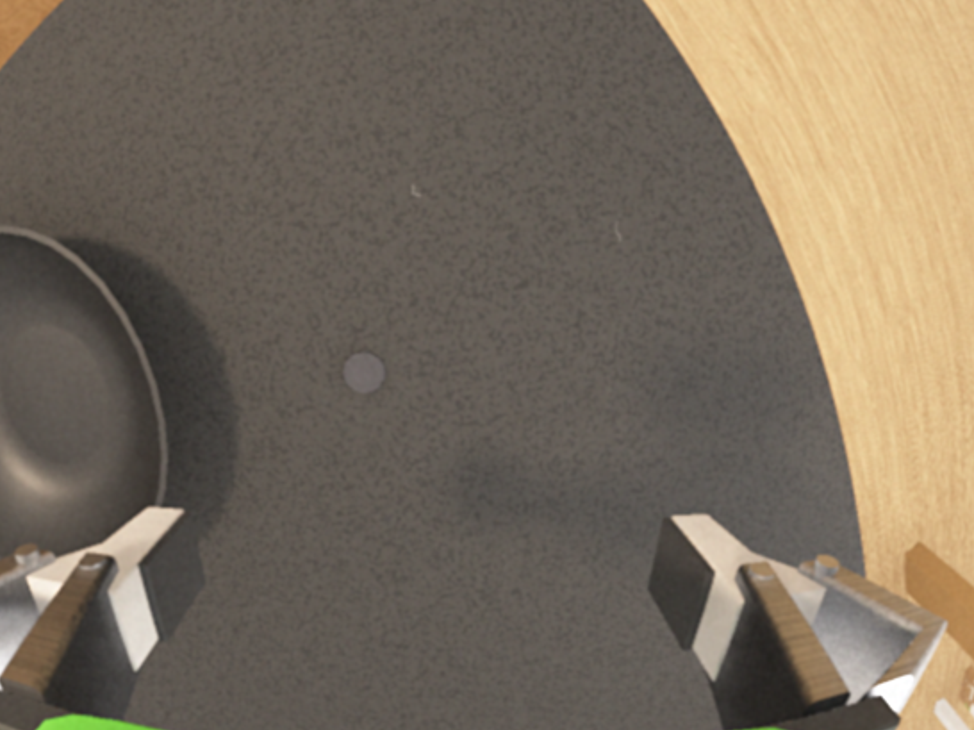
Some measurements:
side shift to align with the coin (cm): left: 2.9
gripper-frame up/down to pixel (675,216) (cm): up: 8.2
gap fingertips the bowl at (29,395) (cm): 26.4
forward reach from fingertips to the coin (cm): 14.9
